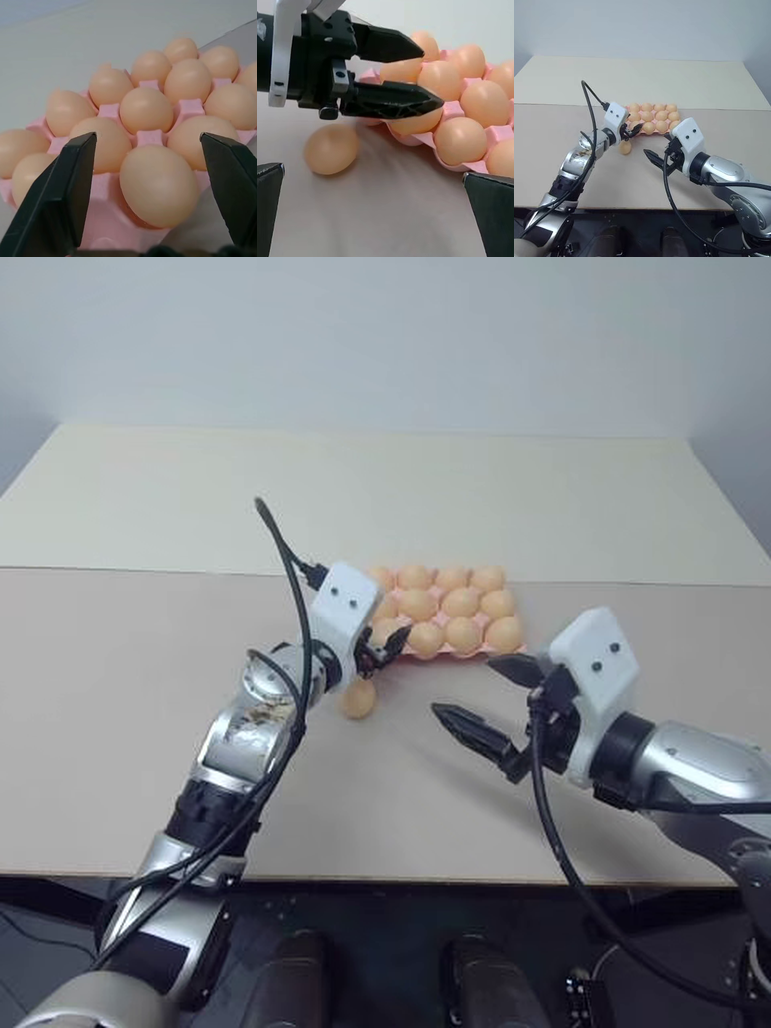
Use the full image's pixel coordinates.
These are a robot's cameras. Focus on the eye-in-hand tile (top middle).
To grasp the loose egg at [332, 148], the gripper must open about 5cm.
